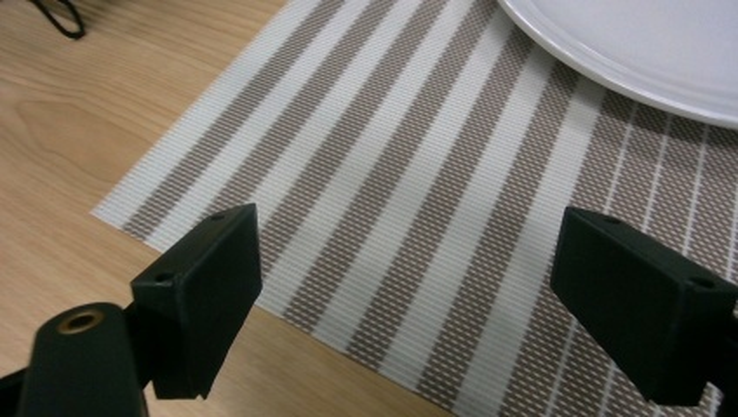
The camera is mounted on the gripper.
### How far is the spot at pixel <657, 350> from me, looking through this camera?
roughly 6.4 cm

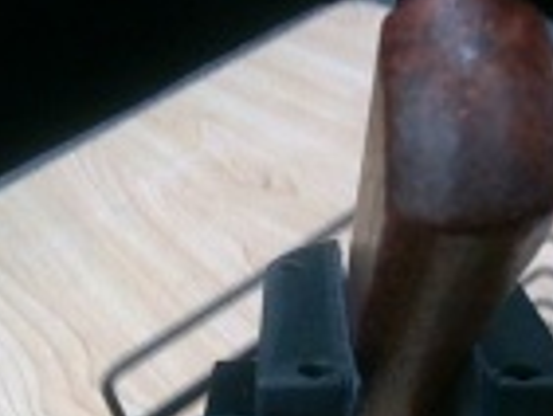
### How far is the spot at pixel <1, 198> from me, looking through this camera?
roughly 55.1 cm

